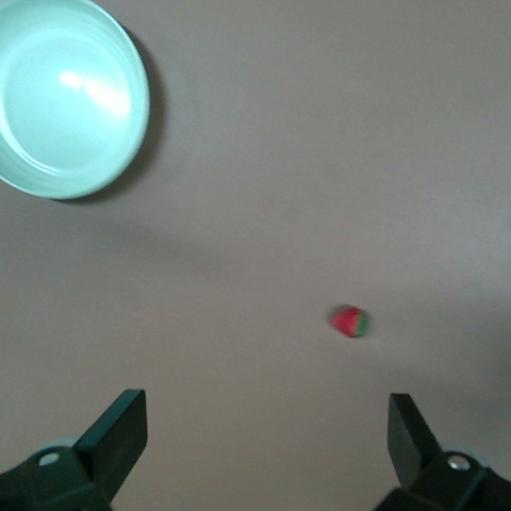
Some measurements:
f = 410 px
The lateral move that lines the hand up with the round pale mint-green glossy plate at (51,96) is 241 mm left.
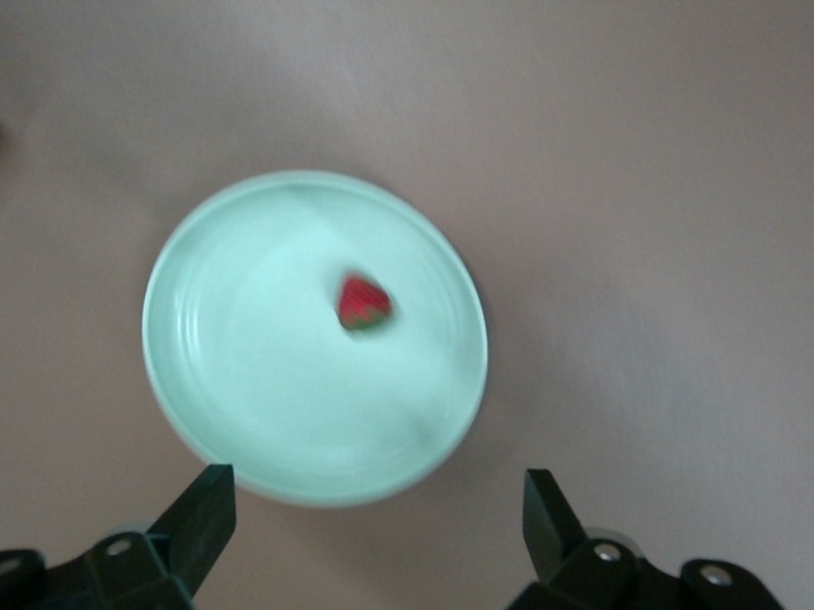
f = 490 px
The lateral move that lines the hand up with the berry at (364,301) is 16 mm left.
